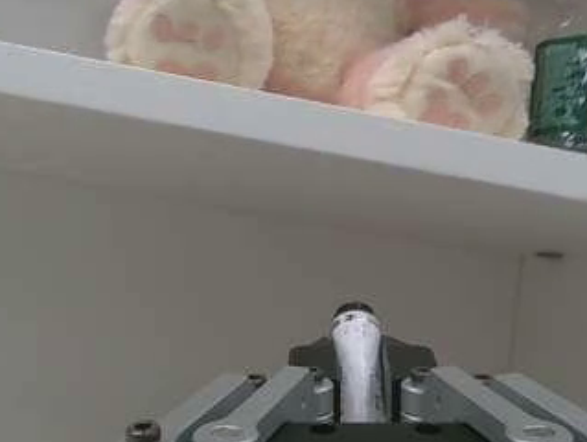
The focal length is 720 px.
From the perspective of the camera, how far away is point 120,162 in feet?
1.167

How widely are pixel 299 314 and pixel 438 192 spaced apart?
21.1 cm

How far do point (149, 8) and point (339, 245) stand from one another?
0.248 m

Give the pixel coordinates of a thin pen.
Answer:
(357, 365)

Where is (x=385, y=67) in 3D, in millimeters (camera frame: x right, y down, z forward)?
(40, -67, 308)

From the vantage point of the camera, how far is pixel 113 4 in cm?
49.1

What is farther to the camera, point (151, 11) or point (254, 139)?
point (151, 11)

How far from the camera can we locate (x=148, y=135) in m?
0.276

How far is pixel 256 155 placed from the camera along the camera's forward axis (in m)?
0.285

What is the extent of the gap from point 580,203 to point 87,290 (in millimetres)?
319

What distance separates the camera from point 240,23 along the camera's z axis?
0.932ft

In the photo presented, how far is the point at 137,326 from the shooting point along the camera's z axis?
0.475 meters

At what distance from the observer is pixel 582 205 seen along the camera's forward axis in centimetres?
27.6

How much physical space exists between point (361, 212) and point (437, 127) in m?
0.136

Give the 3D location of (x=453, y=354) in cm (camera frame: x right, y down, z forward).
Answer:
(11.1, 9.2, 49.8)

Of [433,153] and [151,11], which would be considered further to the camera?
[151,11]

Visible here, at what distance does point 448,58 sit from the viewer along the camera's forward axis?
29.7 cm

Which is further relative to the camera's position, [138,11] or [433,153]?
[138,11]
